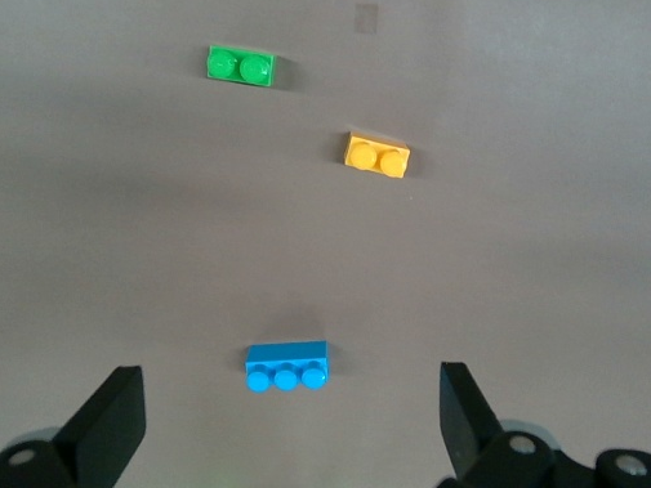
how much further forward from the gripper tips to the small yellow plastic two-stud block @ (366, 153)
Approximately 35.2 cm.
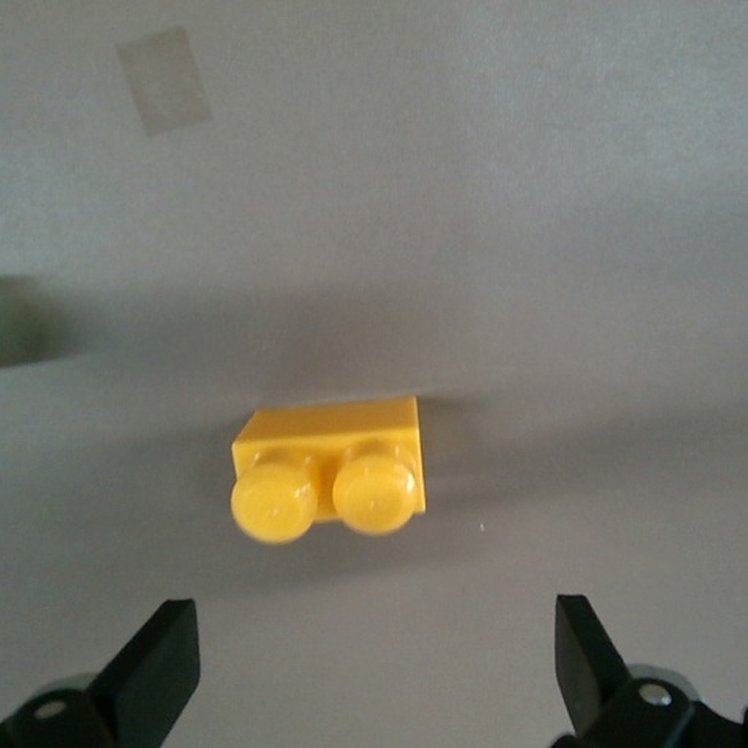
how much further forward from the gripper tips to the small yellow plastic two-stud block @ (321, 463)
Approximately 4.0 cm.
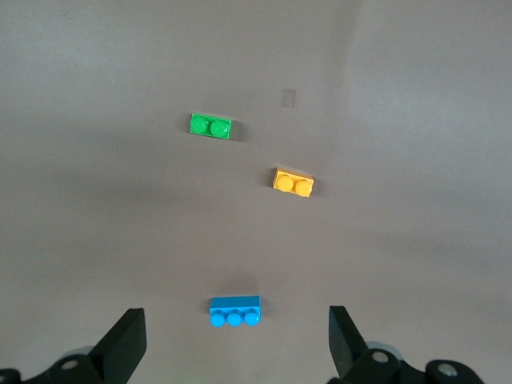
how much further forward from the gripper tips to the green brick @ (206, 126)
Approximately 33.7 cm.
